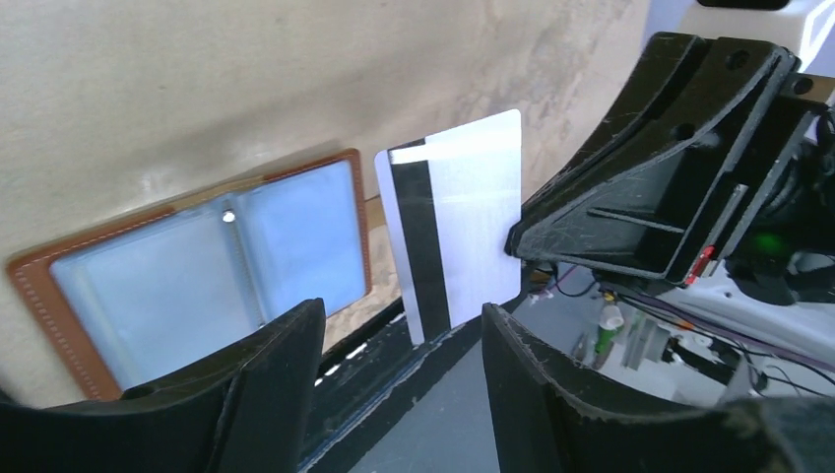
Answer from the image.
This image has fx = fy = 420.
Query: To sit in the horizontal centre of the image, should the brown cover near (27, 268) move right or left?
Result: right
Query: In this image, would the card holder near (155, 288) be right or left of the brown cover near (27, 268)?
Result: right
